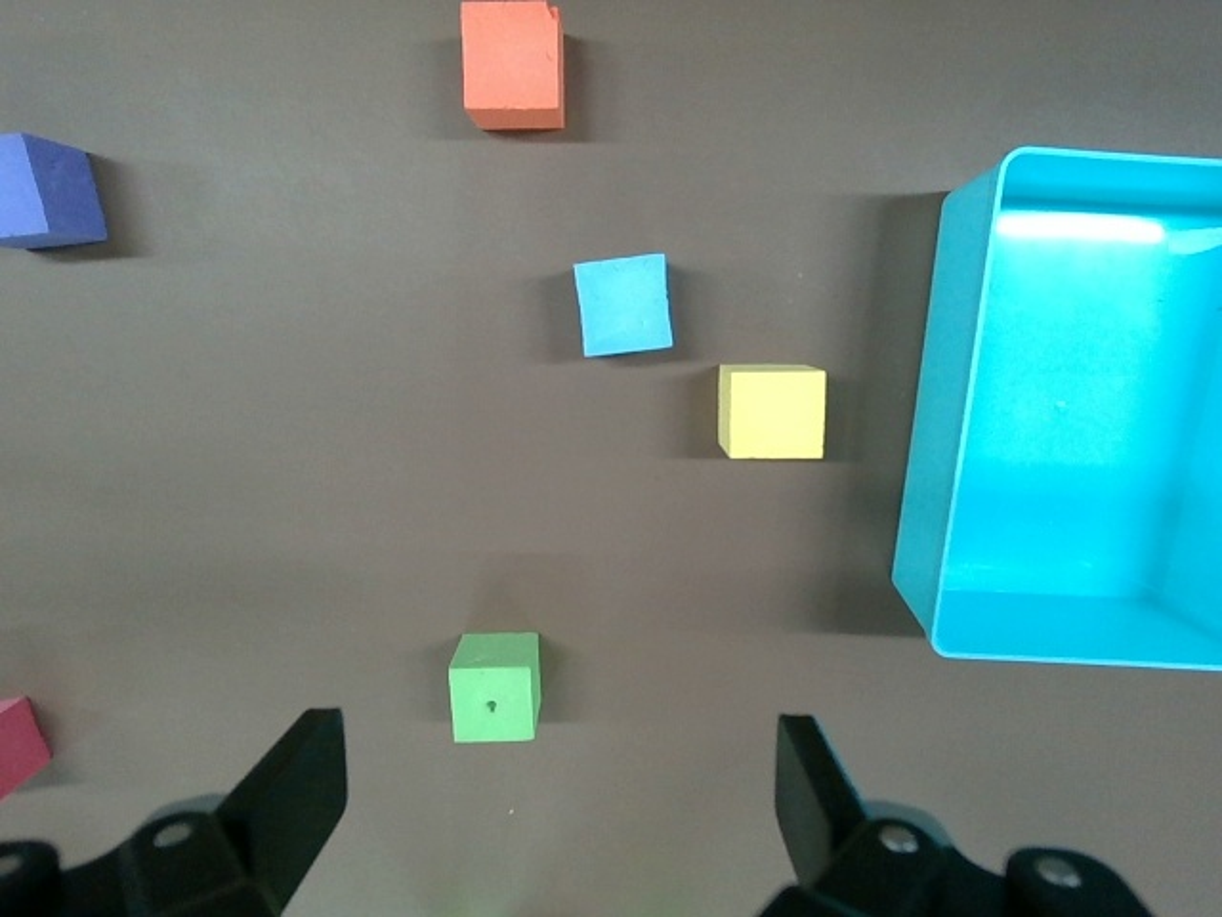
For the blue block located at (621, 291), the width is 2.3 inches.
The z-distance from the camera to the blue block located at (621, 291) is 19.0 inches.
